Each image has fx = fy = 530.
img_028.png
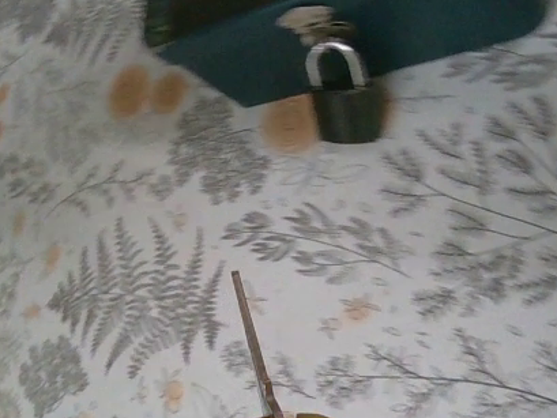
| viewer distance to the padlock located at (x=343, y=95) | 246 millimetres |
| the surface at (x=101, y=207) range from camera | 368 millimetres |
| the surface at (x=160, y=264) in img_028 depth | 324 millimetres |
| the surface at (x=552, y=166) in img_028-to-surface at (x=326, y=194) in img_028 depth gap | 55 millimetres |
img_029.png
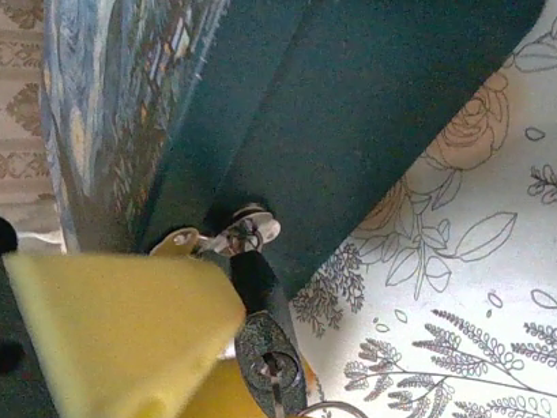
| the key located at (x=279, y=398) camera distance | 110 millimetres |
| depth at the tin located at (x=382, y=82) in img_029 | 111 millimetres |
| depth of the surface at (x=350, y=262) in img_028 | 255 millimetres |
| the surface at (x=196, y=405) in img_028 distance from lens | 283 millimetres |
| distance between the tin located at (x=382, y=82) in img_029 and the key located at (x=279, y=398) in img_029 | 69 millimetres |
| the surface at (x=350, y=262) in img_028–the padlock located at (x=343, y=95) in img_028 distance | 78 millimetres |
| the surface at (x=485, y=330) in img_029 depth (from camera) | 132 millimetres |
